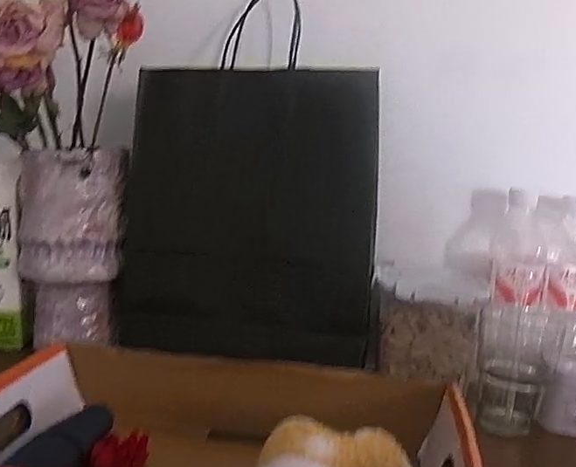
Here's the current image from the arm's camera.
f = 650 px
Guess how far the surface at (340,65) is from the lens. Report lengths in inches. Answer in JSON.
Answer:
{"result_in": 28.6}
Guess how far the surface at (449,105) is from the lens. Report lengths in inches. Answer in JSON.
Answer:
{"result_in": 28.1}
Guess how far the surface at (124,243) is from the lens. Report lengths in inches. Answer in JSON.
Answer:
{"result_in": 27.9}
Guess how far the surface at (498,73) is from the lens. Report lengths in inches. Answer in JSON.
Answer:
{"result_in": 27.5}
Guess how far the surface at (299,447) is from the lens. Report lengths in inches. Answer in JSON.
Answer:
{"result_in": 15.4}
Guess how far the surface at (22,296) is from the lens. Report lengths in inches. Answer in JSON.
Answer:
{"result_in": 28.7}
